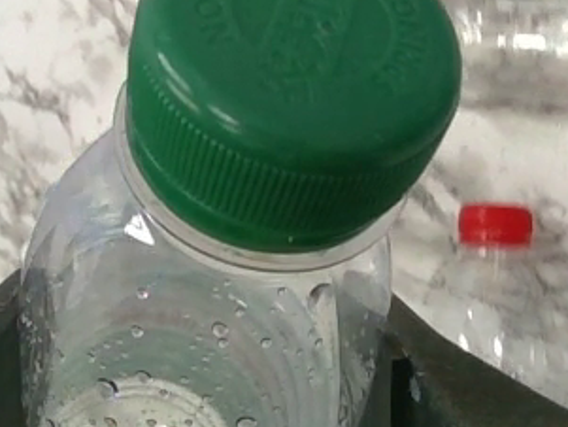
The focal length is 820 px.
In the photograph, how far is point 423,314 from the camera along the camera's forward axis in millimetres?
430

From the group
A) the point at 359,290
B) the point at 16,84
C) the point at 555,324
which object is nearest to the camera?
the point at 359,290

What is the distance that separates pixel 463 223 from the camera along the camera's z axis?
37.4 cm

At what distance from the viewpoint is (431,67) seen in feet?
0.27

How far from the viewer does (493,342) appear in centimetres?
40.6

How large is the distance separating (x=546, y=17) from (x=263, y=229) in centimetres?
35.1

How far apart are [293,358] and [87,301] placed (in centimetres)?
2.9

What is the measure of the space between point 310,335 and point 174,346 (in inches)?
0.72

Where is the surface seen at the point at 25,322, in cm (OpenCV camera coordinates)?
(-3.8, 1.6, 11.8)

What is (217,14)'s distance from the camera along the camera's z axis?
3.13 inches

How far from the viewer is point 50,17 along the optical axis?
0.65m

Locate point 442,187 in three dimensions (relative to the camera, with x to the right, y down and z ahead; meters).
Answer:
(0.080, -0.013, 0.426)

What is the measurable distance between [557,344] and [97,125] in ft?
1.19

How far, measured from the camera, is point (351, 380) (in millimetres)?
119

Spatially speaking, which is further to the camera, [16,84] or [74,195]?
[16,84]

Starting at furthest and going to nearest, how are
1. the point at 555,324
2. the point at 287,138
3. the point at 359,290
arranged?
the point at 555,324, the point at 359,290, the point at 287,138

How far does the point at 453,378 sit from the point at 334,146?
3.4cm

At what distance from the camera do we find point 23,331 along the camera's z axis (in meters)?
0.12

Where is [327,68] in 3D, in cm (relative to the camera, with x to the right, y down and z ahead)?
(0.4, -1.4, 7.9)

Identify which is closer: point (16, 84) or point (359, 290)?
point (359, 290)

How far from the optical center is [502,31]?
41.0cm

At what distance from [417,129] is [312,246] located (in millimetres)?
17

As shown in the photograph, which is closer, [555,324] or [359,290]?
[359,290]
